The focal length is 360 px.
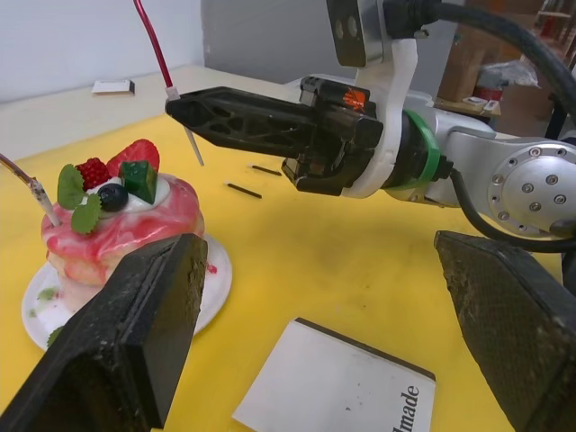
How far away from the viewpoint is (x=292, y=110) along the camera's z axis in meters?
0.181

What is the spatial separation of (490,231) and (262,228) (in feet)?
0.542

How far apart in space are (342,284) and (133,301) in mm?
196

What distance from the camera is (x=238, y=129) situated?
177 millimetres

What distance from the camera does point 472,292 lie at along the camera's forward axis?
81 millimetres

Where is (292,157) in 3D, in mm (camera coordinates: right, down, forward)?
(2, -32, 193)

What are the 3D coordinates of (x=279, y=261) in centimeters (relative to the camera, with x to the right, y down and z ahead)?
(-0.7, 3.3, 26.1)

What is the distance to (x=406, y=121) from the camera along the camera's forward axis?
18.9 centimetres

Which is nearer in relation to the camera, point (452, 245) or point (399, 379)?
point (452, 245)

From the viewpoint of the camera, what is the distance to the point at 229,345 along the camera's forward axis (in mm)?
200

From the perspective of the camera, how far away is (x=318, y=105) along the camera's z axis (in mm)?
183

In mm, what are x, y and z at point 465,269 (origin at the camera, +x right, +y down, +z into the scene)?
(42, 13, 85)

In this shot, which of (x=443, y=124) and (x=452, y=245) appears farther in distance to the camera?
(x=443, y=124)

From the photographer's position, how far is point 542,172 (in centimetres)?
19.1

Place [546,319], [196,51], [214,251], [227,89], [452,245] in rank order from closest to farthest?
[546,319] → [452,245] → [227,89] → [214,251] → [196,51]

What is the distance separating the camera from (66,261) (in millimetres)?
172

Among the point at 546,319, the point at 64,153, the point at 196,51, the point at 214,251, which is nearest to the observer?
the point at 546,319

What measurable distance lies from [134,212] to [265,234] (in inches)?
4.98

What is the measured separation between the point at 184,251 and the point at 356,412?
13.3 cm

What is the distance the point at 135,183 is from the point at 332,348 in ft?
0.447

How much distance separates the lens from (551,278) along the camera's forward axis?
67 millimetres

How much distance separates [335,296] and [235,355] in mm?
76

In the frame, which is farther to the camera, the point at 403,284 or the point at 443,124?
the point at 403,284
